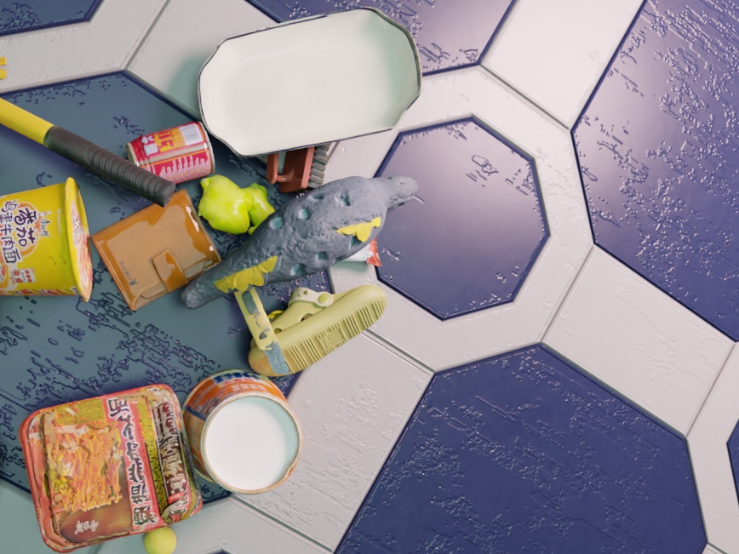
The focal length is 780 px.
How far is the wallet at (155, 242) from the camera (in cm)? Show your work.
Edge pixels: (109, 274), (203, 226)
Physical span ~ 13.0 cm
Span in the image = sqrt((203 - 109)**2 + (274 - 226)**2) = 106 px
Distance = focal length * physical span / span in the image = 780 * 13.0 / 106 = 95.7 cm
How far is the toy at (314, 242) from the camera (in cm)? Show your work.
Edge pixels: (180, 298), (416, 181)
Physical span ~ 31.5 cm
Span in the image = sqrt((416 - 180)**2 + (298 - 181)**2) = 263 px
Distance = focal length * physical span / span in the image = 780 * 31.5 / 263 = 93.4 cm
